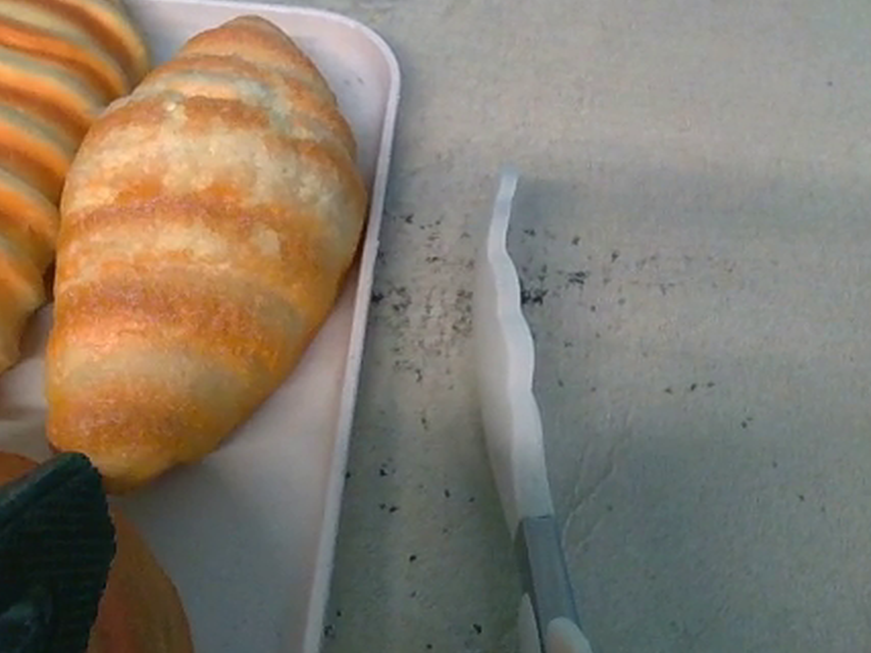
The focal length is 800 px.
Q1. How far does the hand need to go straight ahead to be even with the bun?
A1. The bun is 7 mm ahead.

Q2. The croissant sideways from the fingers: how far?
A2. 60 mm to the left, roughly.

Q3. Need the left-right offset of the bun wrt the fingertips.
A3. 55 mm to the left, more or less.

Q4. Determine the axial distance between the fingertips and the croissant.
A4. 75 mm more.

